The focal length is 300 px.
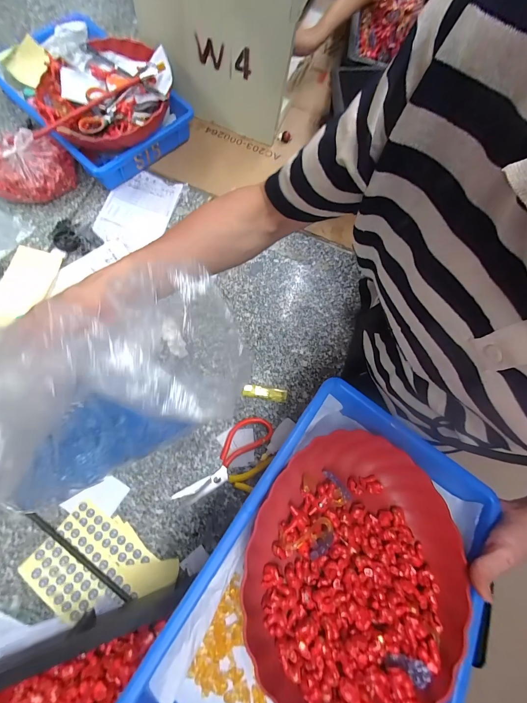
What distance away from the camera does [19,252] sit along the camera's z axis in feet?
1.71

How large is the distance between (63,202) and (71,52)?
263 millimetres

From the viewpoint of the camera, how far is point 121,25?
71.1 cm

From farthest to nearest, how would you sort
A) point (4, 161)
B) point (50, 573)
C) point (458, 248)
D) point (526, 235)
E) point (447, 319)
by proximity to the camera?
point (4, 161) > point (50, 573) > point (447, 319) > point (458, 248) > point (526, 235)

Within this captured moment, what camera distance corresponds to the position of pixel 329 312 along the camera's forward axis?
58.8cm

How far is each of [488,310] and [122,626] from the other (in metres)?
0.48

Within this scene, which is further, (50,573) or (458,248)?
(50,573)

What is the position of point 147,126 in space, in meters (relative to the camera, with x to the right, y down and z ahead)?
(-0.209, -0.405, 0.517)

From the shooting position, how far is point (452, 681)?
0.28m

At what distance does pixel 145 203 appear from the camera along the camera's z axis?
0.59m

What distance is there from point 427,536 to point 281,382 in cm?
29.2

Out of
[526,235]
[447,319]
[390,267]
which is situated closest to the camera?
[526,235]

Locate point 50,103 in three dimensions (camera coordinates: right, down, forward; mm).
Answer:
(-384, -447, 512)

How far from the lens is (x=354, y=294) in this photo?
60.5 centimetres

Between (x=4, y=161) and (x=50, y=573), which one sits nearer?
(x=50, y=573)

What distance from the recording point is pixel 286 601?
30.1cm

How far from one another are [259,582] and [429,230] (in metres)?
0.36

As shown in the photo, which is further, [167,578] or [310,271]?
[310,271]

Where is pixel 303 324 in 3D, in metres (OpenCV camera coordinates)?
(0.077, -0.053, 0.574)

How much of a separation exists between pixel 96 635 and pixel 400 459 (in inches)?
15.90

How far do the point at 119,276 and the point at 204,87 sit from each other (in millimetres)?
587

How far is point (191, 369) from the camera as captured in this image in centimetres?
52.1

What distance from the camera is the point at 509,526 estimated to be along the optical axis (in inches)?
13.03
